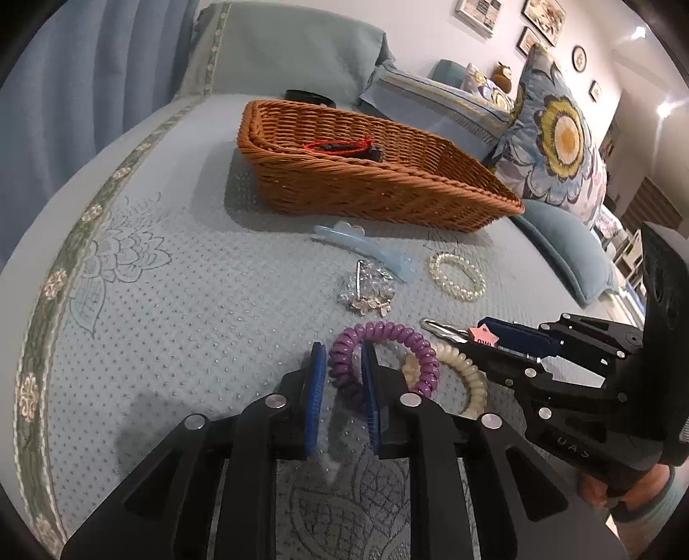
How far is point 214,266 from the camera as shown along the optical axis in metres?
0.149

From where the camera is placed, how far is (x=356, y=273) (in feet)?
0.547

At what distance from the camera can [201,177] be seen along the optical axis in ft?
0.709

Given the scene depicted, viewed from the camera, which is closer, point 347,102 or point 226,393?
point 226,393

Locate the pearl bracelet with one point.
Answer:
[456,276]

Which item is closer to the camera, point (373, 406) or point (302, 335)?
point (373, 406)

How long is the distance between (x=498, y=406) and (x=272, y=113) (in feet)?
1.145

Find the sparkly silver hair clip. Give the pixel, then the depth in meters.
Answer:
[366, 293], 0.165 meters

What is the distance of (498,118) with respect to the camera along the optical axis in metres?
0.461

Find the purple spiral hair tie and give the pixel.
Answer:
(383, 358)

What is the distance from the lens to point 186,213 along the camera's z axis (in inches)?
6.93

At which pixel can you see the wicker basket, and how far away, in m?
(387,202), 0.207 m

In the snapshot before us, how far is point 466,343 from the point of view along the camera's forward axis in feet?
0.488

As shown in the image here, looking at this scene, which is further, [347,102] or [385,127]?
[347,102]

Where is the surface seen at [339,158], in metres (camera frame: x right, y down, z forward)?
(-0.003, -0.080, 0.155)

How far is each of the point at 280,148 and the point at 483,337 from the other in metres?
0.176

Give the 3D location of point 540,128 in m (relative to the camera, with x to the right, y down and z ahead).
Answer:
(0.377, -0.300, 0.335)

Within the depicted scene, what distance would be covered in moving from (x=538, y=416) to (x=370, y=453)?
3.16 inches

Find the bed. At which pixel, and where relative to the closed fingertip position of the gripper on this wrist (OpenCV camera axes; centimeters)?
(172, 302), offset (-9.5, -2.5, -0.6)

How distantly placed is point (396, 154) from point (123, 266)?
1.107 ft

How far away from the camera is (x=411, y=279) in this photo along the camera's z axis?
190 mm

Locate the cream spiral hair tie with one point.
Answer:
(467, 378)

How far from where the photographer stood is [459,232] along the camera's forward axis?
0.272 meters
